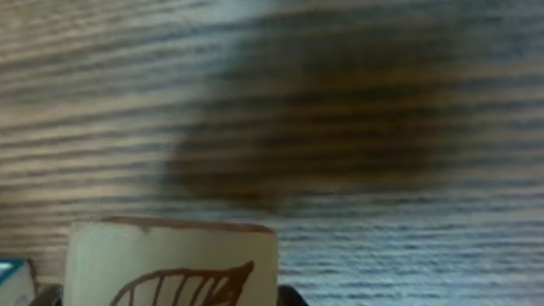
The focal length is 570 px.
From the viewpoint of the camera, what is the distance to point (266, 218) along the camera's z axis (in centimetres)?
13.1

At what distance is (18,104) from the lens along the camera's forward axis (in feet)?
0.43

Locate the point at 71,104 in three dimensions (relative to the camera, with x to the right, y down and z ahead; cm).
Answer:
(-4.8, -1.1, 13.0)

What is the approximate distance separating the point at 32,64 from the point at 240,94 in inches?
2.00

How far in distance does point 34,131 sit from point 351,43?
0.08m

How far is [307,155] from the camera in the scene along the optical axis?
0.13 meters

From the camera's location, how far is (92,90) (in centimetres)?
12.8

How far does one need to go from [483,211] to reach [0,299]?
10.8cm

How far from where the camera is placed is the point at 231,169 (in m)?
0.13

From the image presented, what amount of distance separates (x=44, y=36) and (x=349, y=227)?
0.267 ft

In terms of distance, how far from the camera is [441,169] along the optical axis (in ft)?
0.41

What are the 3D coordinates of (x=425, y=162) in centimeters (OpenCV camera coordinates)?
(3.0, 0.2, 12.4)

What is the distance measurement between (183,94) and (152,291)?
0.06m

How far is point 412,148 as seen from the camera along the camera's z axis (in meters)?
0.12

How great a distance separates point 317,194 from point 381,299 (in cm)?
2.7

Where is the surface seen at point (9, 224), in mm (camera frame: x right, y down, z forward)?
(-68, 19, 140)

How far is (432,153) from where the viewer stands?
123mm

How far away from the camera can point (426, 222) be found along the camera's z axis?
0.13 m
